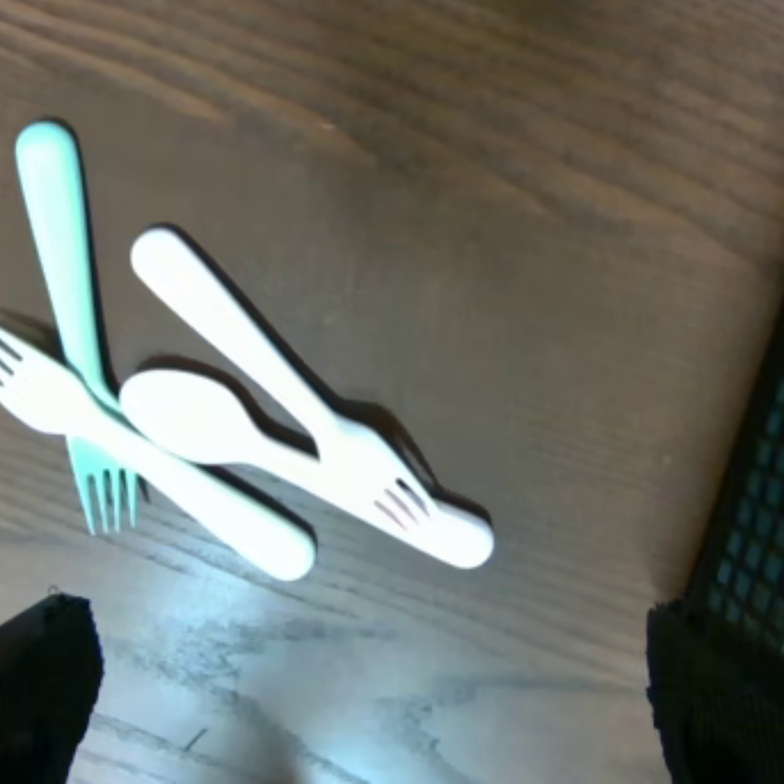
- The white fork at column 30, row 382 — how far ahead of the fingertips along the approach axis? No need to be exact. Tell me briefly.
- Roughly 181 millimetres.
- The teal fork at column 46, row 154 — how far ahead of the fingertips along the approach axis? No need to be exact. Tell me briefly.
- Roughly 220 millimetres.
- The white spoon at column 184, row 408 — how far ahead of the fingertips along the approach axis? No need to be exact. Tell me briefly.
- Roughly 184 millimetres.
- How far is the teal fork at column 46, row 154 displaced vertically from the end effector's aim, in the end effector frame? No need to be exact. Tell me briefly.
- Roughly 23 millimetres up.
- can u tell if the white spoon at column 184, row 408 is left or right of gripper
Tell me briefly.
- Left, no doubt.
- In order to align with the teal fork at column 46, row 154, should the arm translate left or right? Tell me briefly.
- Left for the teal fork at column 46, row 154.
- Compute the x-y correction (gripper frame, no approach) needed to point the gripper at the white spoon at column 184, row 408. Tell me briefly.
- Go 70 millimetres left and 68 millimetres down.
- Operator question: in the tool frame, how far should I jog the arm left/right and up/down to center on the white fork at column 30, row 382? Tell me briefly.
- Go 127 millimetres left and 55 millimetres down.
